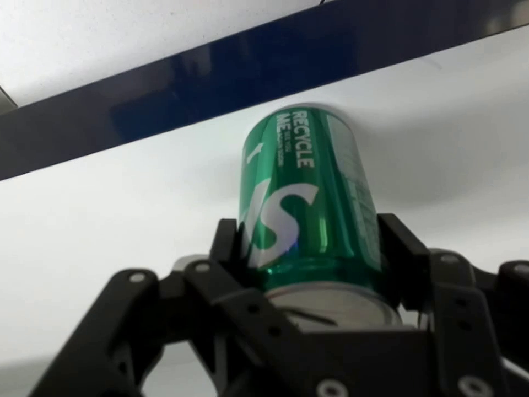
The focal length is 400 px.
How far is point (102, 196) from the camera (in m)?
0.23
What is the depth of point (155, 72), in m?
0.25
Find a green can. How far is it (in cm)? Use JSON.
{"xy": [309, 244], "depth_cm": 13.1}
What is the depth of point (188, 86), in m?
0.22
